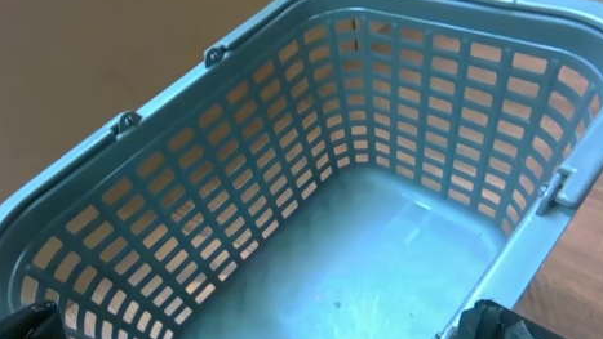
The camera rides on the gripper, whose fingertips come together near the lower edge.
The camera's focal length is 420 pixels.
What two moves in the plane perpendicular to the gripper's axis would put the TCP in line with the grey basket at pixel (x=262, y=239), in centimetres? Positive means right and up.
-0.7, -22.1
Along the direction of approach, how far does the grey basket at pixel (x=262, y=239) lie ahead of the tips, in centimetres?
35.1
